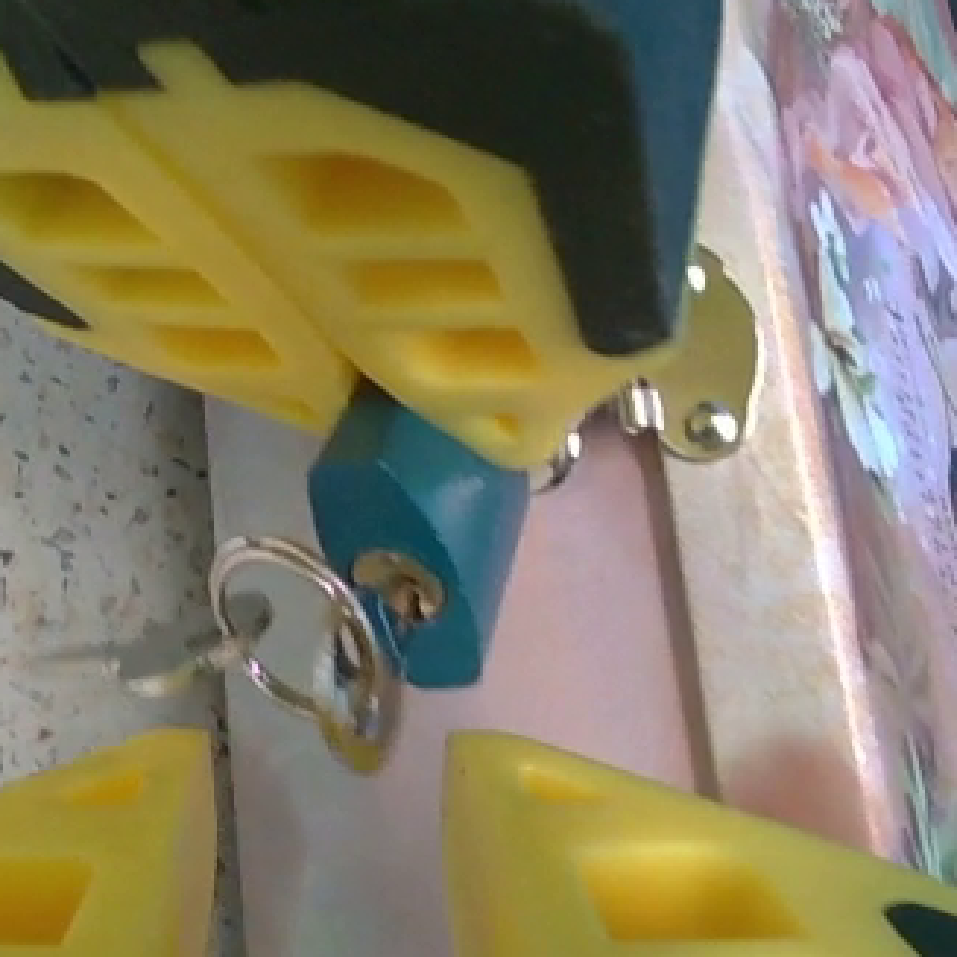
In the wrist camera image, what side-to-side and up-down translation aligns the tool tip with the padlock?
0.3 inches right / 0.8 inches up.
You're trying to reach the small silver key. Move left or right?
Left.
The small silver key: still ahead of the fingertips after they advance 1 inch in the direction they face? Return a boolean.
True
How far forward along the tool axis does the padlock sit relative to the gripper's fingertips?
0.3 inches.
